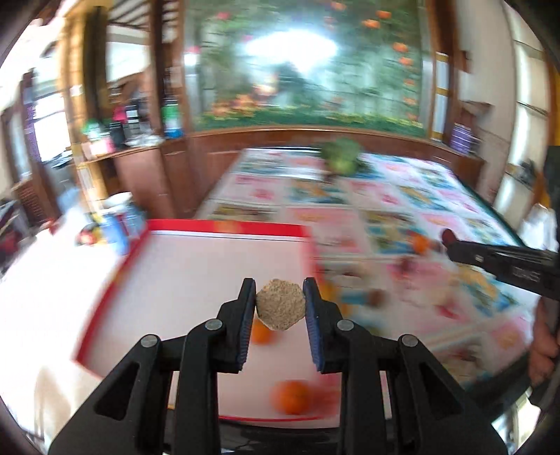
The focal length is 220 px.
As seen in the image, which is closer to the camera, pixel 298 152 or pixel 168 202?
pixel 298 152

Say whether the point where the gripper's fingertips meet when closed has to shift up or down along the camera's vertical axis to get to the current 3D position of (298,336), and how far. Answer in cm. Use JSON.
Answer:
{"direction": "down", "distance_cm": 7.5}

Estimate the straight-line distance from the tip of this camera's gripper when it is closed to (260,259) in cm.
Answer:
17.2

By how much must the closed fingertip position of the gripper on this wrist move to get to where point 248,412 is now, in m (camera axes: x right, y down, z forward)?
(-0.025, 0.125, 0.008)

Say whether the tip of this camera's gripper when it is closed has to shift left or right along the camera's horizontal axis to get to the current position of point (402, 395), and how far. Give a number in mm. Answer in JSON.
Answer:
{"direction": "right", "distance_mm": 40}

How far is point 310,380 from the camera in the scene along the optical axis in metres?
0.165

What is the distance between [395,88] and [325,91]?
1.775 feet

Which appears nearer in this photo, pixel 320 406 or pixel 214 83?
pixel 320 406

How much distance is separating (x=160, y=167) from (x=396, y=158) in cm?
139.5

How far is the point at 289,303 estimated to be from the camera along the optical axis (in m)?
0.108

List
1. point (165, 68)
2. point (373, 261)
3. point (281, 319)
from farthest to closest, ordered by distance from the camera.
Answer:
point (165, 68) → point (373, 261) → point (281, 319)

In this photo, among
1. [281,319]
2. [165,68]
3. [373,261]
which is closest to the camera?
[281,319]

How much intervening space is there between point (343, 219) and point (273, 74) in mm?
1261

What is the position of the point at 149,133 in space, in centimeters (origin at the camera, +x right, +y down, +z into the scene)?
(-91.7, -69.4, 122.9)

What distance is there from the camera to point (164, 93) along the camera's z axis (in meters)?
1.186

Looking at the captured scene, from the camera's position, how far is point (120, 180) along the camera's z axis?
1.644 meters

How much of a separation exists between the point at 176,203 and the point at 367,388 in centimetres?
168.7

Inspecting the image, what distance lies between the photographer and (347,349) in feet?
0.219

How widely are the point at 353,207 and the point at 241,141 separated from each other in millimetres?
1135

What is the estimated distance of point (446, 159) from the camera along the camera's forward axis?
3.939 ft

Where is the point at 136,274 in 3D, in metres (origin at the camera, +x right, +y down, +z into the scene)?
(-0.202, 0.062, 0.257)

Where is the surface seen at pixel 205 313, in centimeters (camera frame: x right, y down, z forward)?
(-8.2, 9.3, 22.1)

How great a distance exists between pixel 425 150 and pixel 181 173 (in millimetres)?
1822

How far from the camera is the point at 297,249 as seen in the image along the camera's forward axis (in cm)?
31.8

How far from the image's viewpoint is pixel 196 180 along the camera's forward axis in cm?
152.4

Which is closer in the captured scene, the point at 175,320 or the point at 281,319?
the point at 281,319

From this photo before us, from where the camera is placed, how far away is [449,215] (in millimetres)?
399
